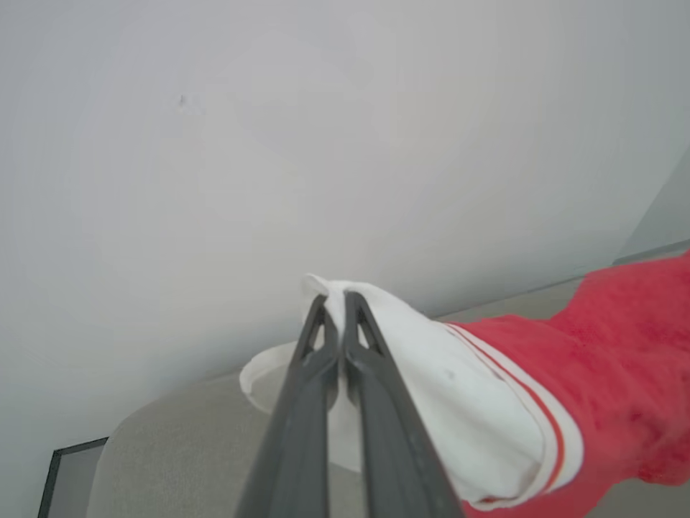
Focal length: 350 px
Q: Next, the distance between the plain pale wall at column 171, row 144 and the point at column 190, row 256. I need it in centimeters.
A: They're about 16.0 centimeters apart.
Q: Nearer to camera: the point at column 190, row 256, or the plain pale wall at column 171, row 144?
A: Pretty sure it's the plain pale wall at column 171, row 144.
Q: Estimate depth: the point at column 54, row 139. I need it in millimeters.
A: It's about 313 millimeters away.
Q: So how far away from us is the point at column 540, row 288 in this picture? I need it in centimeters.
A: Estimated at 66.6 centimeters.
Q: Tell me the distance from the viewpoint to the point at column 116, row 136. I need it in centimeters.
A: I'd estimate 32.3 centimeters.
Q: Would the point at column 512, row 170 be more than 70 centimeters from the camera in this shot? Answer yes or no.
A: No
